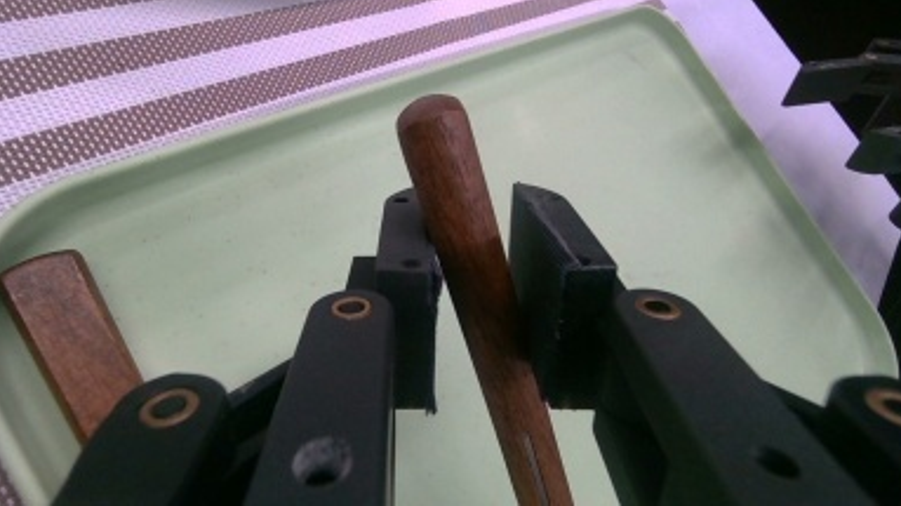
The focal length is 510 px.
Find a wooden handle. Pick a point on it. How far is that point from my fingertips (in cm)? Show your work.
Where the fingertips would meet: at (464, 233), depth ≈ 11.2 cm
Wooden handle: at (434, 125), depth ≈ 7.7 cm
Forward = object depth - fingertip depth = 7.7 - 11.2 = -3.5 cm
Right of the fingertips ≈ -0.8 cm
Down from the fingertips ≈ -1.7 cm
Straight-line distance = √(forward² + right² + down²) = √((-3.5)² + (-0.8)² + (-1.7)²) = 4.0 cm
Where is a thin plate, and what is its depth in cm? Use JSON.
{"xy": [219, 229], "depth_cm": 14.3}
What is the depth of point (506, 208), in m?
0.204
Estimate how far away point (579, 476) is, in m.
0.174
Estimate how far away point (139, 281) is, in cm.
12.9
